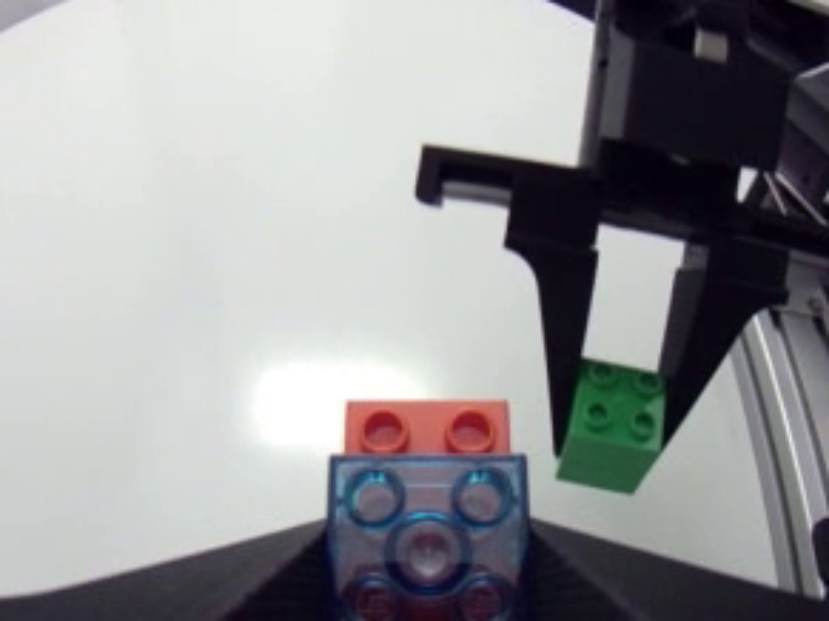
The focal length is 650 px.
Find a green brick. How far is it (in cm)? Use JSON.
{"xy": [613, 425], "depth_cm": 20.6}
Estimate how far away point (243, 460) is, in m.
0.342
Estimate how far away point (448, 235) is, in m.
0.458
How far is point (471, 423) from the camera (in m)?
0.120
